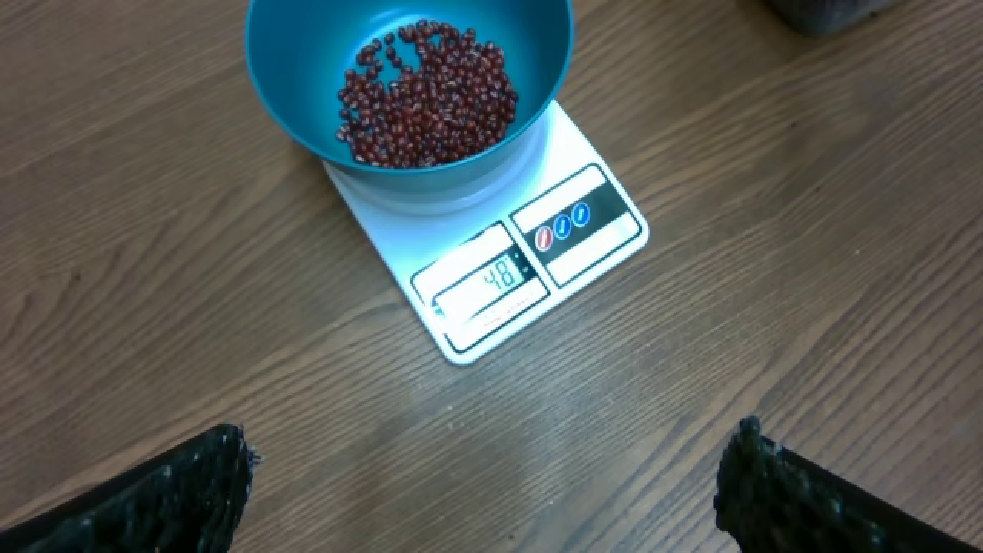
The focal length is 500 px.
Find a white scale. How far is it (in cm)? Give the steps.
Location: (493, 251)
Opposite edges: (390, 269), (588, 140)
Span in the image = √((588 - 390)² + (269 - 140)²) = 236 px
Actual span ≈ 15.3 cm
Distance from the camera = focal length × actual span / span in the image = 500 × 15.3 / 236 = 32.4 cm
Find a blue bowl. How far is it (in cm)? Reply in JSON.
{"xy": [309, 36], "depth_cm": 29.2}
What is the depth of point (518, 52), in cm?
31.7
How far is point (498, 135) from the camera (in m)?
0.304
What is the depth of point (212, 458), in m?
0.084
